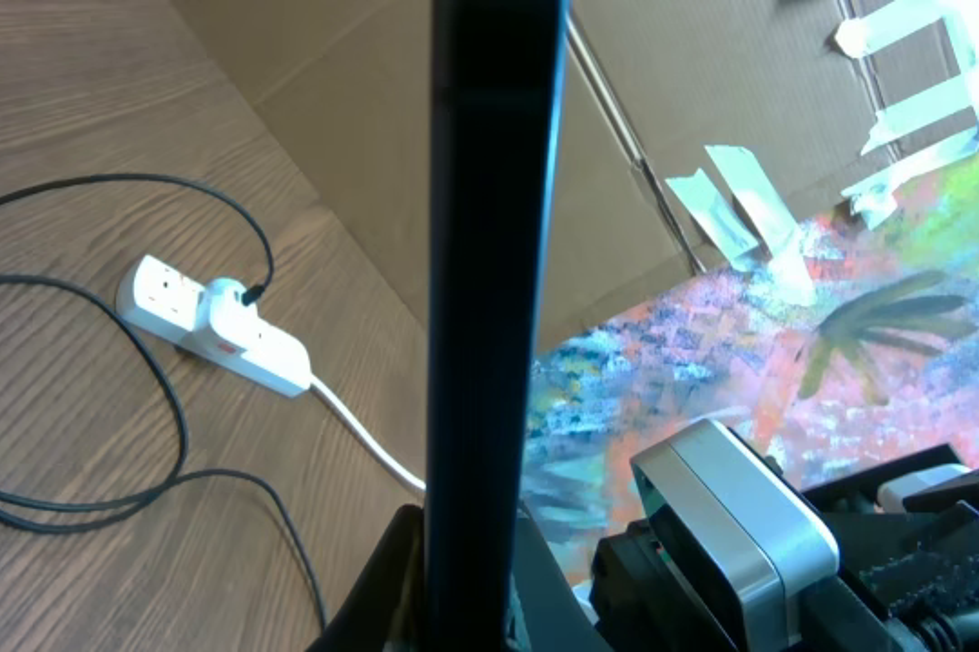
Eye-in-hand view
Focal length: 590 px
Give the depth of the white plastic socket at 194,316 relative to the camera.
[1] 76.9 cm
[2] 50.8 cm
2
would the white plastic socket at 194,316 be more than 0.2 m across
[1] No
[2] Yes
1
